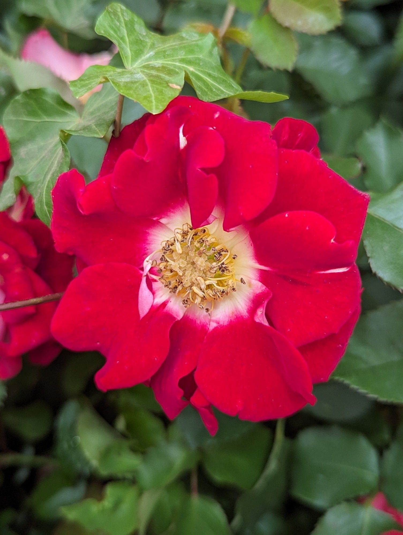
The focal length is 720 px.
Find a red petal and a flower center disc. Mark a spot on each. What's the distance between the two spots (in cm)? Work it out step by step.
Red petal: at (239, 159), depth ≈ 15.5 cm
Flower center disc: at (196, 267), depth ≈ 18.2 cm
Gap across the image ≈ 2.5 cm
Depth gap = 18.2 - 15.5 = 2.7 cm
Straight-line distance = √(gap across the image² + depth gap²) = √(2.5² + 2.7²) = 3.7 cm
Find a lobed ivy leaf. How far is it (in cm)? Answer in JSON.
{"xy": [160, 64], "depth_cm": 16.6}
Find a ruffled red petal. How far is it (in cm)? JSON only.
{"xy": [113, 324], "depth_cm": 16.6}
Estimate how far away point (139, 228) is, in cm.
17.3
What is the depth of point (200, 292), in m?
0.180
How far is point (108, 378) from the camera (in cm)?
16.4
